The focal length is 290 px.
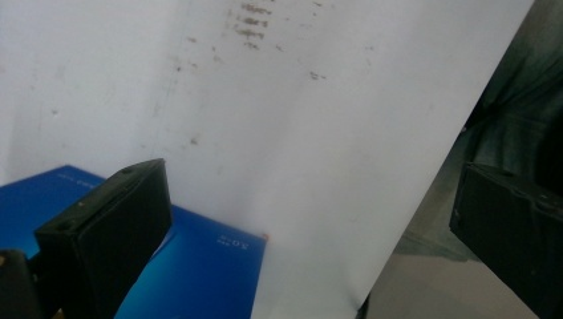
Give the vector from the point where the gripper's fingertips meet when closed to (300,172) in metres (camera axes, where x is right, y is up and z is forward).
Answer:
(0.011, -0.006, 0.201)

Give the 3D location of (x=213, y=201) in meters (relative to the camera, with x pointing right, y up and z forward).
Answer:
(-0.078, -0.047, 0.328)

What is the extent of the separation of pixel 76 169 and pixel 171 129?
0.123m

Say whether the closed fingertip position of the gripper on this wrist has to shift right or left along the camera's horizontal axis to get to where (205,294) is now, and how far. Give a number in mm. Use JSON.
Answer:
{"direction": "left", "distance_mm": 72}

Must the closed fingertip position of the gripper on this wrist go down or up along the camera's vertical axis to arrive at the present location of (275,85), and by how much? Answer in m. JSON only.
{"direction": "up", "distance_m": 0.082}

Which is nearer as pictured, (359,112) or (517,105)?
(359,112)

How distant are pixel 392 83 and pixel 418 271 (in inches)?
38.60

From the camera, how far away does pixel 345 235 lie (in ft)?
1.092

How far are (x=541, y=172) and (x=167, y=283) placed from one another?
473 millimetres

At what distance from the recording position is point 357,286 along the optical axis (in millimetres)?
350

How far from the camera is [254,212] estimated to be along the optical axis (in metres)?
0.330

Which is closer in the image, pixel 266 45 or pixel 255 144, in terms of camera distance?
pixel 266 45

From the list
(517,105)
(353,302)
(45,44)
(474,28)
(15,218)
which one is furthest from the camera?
(517,105)

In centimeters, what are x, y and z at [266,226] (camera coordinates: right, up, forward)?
(-1.8, -7.7, 33.4)

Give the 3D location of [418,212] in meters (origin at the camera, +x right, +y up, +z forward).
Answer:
(0.213, -0.081, 0.447)

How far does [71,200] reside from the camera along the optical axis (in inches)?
10.66

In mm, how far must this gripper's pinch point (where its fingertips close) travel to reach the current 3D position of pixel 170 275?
181

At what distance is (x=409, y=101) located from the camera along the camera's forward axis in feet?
0.951

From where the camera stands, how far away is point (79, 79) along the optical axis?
0.298m

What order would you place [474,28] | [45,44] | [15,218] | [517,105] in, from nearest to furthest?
[15,218]
[474,28]
[45,44]
[517,105]

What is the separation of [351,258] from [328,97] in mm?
189

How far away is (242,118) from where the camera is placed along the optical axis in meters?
0.302

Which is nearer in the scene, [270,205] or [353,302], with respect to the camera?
[270,205]

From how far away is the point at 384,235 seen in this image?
0.331 metres

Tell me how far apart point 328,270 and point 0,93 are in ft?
1.353

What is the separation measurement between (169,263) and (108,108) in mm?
179

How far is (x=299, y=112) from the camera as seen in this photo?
0.297m
